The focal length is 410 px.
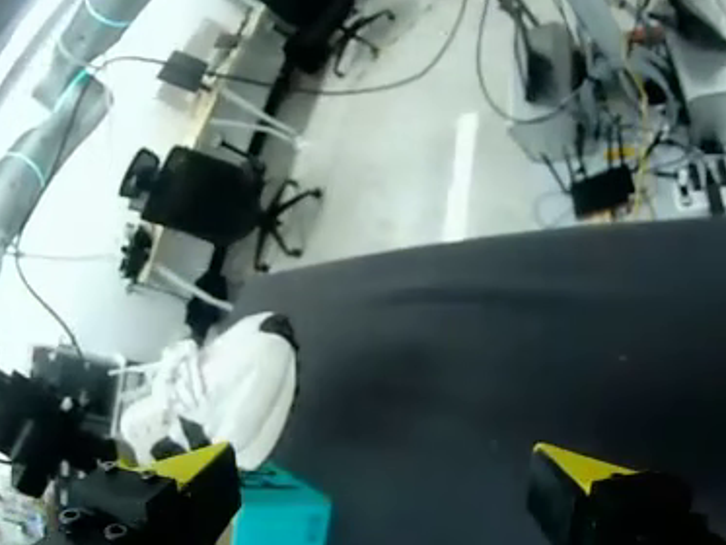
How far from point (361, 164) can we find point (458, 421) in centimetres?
198.5

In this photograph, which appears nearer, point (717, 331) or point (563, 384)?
point (717, 331)

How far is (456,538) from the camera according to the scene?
386 mm

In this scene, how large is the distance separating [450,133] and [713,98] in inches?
49.21

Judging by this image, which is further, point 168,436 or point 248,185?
point 248,185

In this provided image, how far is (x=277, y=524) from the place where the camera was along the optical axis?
1.561ft

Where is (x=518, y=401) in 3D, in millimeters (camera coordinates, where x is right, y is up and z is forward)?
(164, -136, 397)

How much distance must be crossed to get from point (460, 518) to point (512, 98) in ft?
3.672

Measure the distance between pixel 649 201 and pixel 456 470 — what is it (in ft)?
3.019

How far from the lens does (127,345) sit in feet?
8.935

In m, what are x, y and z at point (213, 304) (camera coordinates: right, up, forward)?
(-1.022, -0.209, 2.667)

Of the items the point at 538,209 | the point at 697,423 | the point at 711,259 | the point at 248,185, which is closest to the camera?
the point at 697,423

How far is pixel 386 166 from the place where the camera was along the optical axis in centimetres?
207.7

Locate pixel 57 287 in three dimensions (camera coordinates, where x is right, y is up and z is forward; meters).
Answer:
(-2.237, -0.070, 2.398)

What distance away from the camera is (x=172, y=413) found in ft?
1.070

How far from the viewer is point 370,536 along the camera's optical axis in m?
0.473

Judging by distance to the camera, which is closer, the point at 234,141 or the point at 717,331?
the point at 717,331

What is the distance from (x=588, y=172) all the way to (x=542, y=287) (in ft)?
2.832

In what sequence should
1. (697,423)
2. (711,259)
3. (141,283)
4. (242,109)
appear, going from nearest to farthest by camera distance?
(697,423) → (711,259) → (141,283) → (242,109)

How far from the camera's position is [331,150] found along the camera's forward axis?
2.567m

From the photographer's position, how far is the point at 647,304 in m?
0.325

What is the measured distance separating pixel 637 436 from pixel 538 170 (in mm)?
1111

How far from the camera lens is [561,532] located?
74mm
